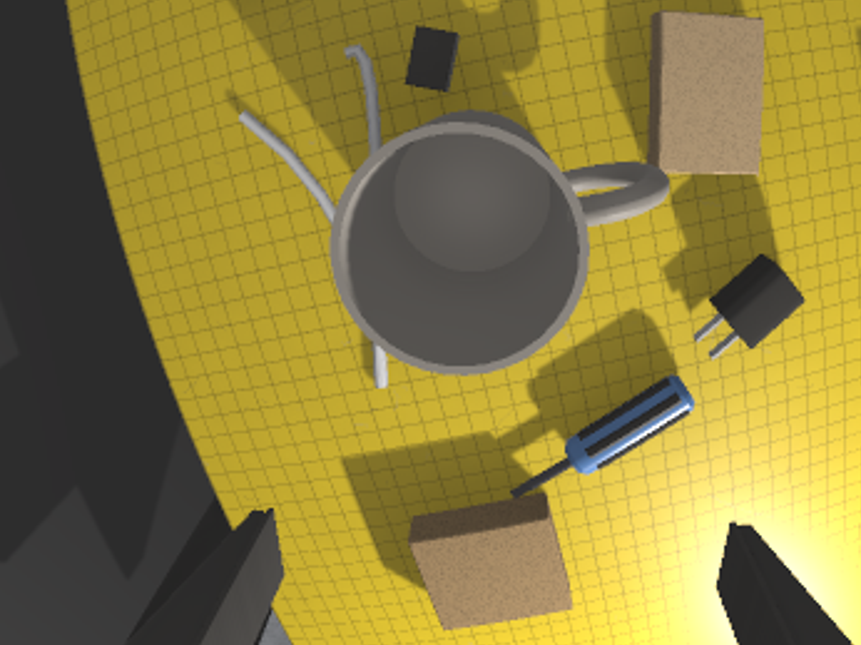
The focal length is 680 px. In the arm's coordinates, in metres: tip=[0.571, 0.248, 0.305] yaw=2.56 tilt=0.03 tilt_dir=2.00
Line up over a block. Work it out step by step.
Block: at (431, 58)
Spot straight below the gripper: (497, 259)
Gap right in the image ~ -0.030 m
Gap up in the image ~ 0.089 m
Image right, in the arm's axes = (cos(yaw), sin(yaw)) = (cos(2.56), sin(2.56)) = (-0.836, 0.549)
Image up, in the arm's axes = (-sin(yaw), cos(yaw)) = (-0.549, -0.836)
Move = gap right * image right + gap up * image up = -0.030 * (-0.836, 0.549) + 0.089 * (-0.549, -0.836) = (-0.024, -0.091) m
Target = tip + move = (0.571, 0.248) + (-0.024, -0.091) = (0.547, 0.157) m
Length of the move = sqrt((-0.024)**2 + (-0.091)**2) = 0.094 m
Lined up before moving (within 0.02 m)? 0.094 >= 0.02, so no
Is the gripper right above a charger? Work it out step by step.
Charger: at (752, 305)
Spot straight below the gripper: (497, 259)
Gap right in the image ~ 0.116 m
Gap up in the image ~ -0.012 m
Image right, in the arm's axes = (cos(yaw), sin(yaw)) = (cos(2.56), sin(2.56)) = (-0.836, 0.549)
Image up, in the arm's axes = (-sin(yaw), cos(yaw)) = (-0.549, -0.836)
Move = gap right * image right + gap up * image up = 0.116 * (-0.836, 0.549) + (-0.012) * (-0.549, -0.836) = (-0.090, 0.074) m
Target = tip + move = (0.571, 0.248) + (-0.090, 0.074) = (0.481, 0.322) m
Length of the move = sqrt((-0.090)**2 + 0.074**2) = 0.117 m
Lined up (within 0.02 m)? 0.117 >= 0.02, so no
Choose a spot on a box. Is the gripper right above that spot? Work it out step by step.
Box: at (705, 93)
Spot straight below the gripper: (497, 259)
Gap right in the image ~ 0.086 m
Gap up in the image ~ 0.080 m
Image right, in the arm's axes = (cos(yaw), sin(yaw)) = (cos(2.56), sin(2.56)) = (-0.836, 0.549)
Image up, in the arm's axes = (-sin(yaw), cos(yaw)) = (-0.549, -0.836)
Move = gap right * image right + gap up * image up = 0.086 * (-0.836, 0.549) + 0.080 * (-0.549, -0.836) = (-0.116, -0.020) m
Target = tip + move = (0.571, 0.248) + (-0.116, -0.020) = (0.455, 0.228) m
Length of the move = sqrt((-0.116)**2 + (-0.020)**2) = 0.118 m
Lined up (within 0.02 m)? 0.118 >= 0.02, so no
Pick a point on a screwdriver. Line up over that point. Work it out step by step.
Screwdriver: at (620, 432)
Spot straight below the gripper: (497, 259)
Gap right in the image ~ 0.061 m
Gap up in the image ~ -0.080 m
Image right, in the arm's axes = (cos(yaw), sin(yaw)) = (cos(2.56), sin(2.56)) = (-0.836, 0.549)
Image up, in the arm's axes = (-sin(yaw), cos(yaw)) = (-0.549, -0.836)
Move = gap right * image right + gap up * image up = 0.061 * (-0.836, 0.549) + (-0.080) * (-0.549, -0.836) = (-0.007, 0.100) m
Target = tip + move = (0.571, 0.248) + (-0.007, 0.100) = (0.564, 0.348) m
Length of the move = sqrt((-0.007)**2 + 0.100**2) = 0.100 m
Lined up before moving (within 0.02 m)? 0.100 >= 0.02, so no
